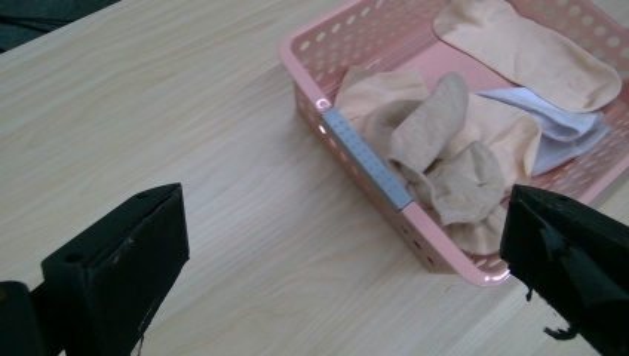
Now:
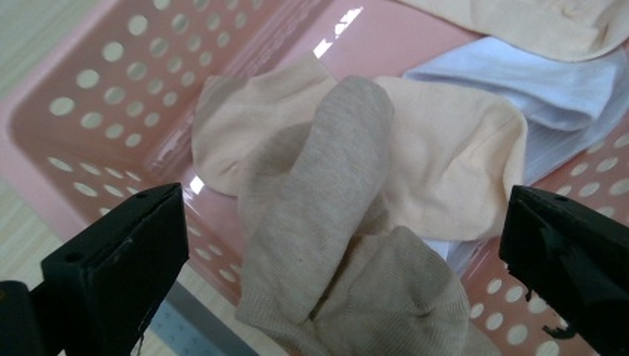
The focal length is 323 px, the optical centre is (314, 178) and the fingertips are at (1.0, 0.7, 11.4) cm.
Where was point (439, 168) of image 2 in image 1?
[487, 143]
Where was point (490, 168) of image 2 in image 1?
[516, 153]
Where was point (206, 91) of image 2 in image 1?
[350, 72]
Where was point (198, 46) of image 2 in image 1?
[360, 44]
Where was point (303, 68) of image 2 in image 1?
[410, 76]
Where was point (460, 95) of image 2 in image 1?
[504, 107]
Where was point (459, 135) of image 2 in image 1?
[500, 127]
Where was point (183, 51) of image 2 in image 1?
[353, 43]
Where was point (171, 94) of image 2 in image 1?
[334, 66]
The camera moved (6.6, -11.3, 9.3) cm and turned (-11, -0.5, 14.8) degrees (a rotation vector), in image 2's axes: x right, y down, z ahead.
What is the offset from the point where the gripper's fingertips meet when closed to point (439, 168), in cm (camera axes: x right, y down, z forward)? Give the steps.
Match in image 1: (487, 143)
Lens distortion: small
Without the rotation = (487, 143) rotated by (11, 0.5, -14.8) degrees = (476, 31)
Shift in y = 31 - 168 = -137 px
Pixels from centre = 31 - 178 = -147 px
Depth = (focal length * move down - pixels from centre * move ahead) / shift = (323 * (-11.3) - (-147) * 9.3) / (-137) = (-3649.9 - (-1367.1)) / (-137) = -2282.8 / (-137) = 16.7 cm
Right of the camera = (x - centre x) * depth / focal length = (439 - 314) * 16.7 / 323 = 6.5 cm
Down from the camera = (y - centre y) * depth / focal length = (168 - 178) * 16.7 / 323 = -0.5 cm
Offset = (right, down, depth) - fingertips = (6.5, -0.5, 16.7) - (1.0, 0.7, 11.4) = (5.5, -1.2, 5.3) cm
Between the fingers? no
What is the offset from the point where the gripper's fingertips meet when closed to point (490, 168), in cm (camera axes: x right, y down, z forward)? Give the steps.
Match in image 1: (516, 153)
Lens distortion: small
Without the rotation = (516, 153) rotated by (11, 0.5, -14.8) degrees = (508, 34)
Shift in y = 34 - 168 = -134 px
Pixels from centre = 34 - 178 = -144 px
Depth = (focal length * move down - pixels from centre * move ahead) / shift = (323 * (-11.3) - (-144) * 9.3) / (-134) = (-3649.9 - (-1339.2)) / (-134) = -2310.7 / (-134) = 17.2 cm
Right of the camera = (x - centre x) * depth / focal length = (490 - 314) * 17.2 / 323 = 9.4 cm
Down from the camera = (y - centre y) * depth / focal length = (168 - 178) * 17.2 / 323 = -0.5 cm
Offset = (right, down, depth) - fingertips = (9.4, -0.5, 17.2) - (1.0, 0.7, 11.4) = (8.4, -1.2, 5.8) cm
Between the fingers? no
